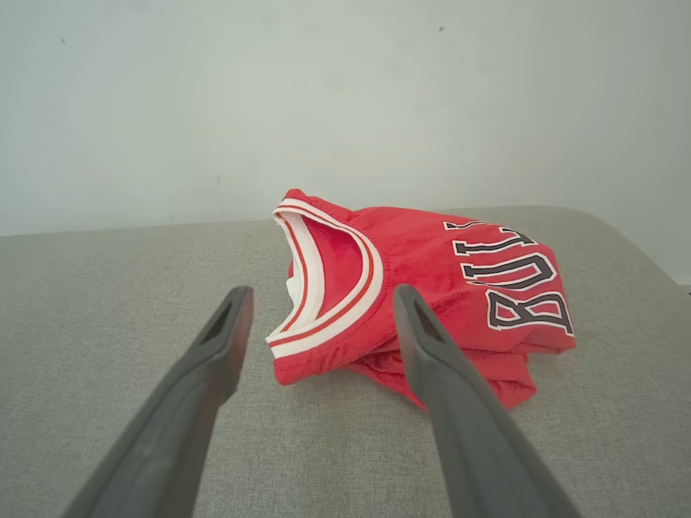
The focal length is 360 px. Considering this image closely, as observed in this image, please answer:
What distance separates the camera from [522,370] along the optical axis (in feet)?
0.755

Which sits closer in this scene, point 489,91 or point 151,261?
point 151,261

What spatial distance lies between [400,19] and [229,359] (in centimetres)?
53.9

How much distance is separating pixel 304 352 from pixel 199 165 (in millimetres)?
508

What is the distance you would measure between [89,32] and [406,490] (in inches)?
27.11

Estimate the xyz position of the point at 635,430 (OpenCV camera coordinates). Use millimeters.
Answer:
(186, 111, 227)

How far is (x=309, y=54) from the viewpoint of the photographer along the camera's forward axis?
50.6cm

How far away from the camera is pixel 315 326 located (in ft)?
0.718

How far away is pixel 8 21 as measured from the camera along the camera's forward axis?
0.480 metres

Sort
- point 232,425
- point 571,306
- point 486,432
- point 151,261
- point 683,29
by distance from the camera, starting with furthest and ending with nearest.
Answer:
point 683,29 → point 151,261 → point 571,306 → point 232,425 → point 486,432

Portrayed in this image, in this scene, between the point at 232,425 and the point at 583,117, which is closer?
the point at 232,425

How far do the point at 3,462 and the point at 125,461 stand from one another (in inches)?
11.05

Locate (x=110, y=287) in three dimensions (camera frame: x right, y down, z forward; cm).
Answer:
(-24.5, 3.0, 35.5)

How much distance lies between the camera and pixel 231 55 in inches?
20.00

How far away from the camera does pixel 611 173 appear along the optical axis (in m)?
0.591

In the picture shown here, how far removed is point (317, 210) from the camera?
11.64 inches

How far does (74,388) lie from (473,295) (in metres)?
0.303

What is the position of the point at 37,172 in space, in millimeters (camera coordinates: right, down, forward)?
(-575, -162, 619)

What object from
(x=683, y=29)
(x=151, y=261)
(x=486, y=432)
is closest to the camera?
(x=486, y=432)

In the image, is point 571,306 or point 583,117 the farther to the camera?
point 583,117

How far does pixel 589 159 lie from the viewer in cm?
57.9

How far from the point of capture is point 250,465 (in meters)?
0.216

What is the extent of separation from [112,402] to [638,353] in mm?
400
